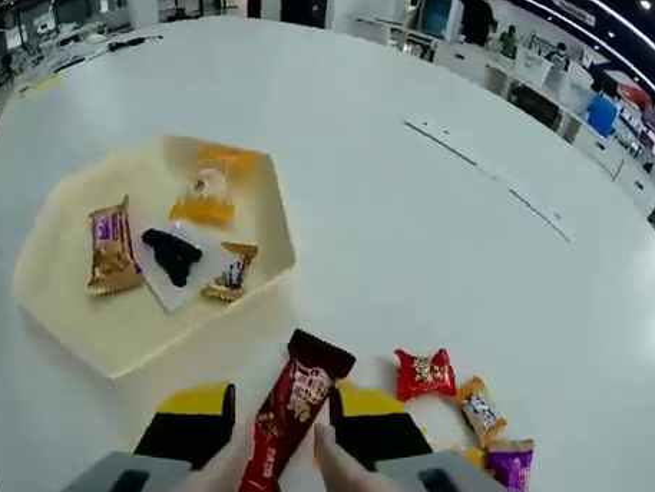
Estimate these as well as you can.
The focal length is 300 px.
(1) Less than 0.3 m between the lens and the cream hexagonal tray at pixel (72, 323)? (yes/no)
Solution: yes
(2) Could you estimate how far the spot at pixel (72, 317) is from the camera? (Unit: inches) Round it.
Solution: 5
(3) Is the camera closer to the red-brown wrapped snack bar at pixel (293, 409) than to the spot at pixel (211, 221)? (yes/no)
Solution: yes
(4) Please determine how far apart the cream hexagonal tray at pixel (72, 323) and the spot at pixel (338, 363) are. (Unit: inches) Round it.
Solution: 7
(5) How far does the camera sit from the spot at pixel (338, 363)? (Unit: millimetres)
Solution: 148
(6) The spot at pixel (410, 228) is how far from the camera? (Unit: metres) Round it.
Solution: 0.25
